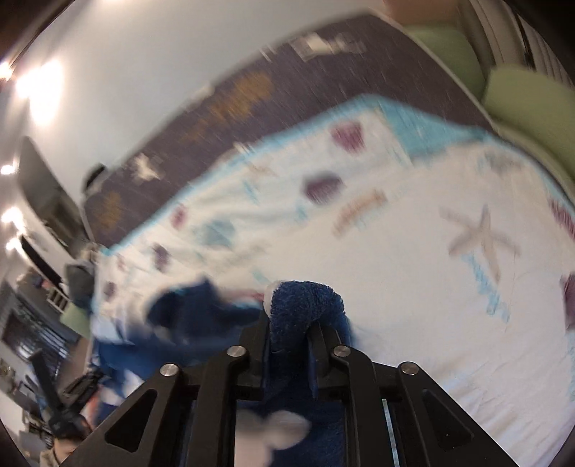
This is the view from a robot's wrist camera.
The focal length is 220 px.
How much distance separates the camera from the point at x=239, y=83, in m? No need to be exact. Roughly 0.67 meters.
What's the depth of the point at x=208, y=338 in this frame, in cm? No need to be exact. About 22 centimeters from the camera.
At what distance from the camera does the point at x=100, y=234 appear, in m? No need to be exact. Estimated at 0.94 meters.
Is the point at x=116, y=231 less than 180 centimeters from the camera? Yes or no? Yes.
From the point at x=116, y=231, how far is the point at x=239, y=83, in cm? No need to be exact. Roughly 93 centimeters in a straight line.
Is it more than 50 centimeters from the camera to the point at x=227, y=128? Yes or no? Yes.
